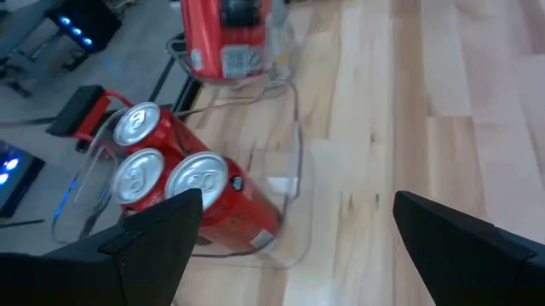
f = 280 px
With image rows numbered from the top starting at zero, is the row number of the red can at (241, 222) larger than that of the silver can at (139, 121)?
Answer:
Yes
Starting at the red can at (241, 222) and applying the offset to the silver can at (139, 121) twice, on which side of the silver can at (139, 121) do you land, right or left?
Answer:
Left
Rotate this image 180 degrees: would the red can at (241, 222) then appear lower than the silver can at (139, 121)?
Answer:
No
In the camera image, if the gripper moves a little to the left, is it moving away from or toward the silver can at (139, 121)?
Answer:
Toward
